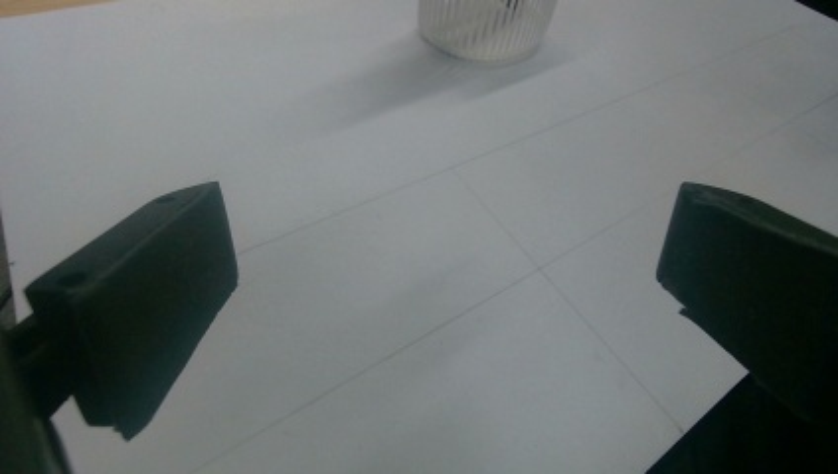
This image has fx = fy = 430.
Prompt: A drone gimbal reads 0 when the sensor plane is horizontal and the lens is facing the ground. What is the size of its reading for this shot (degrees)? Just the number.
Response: 36

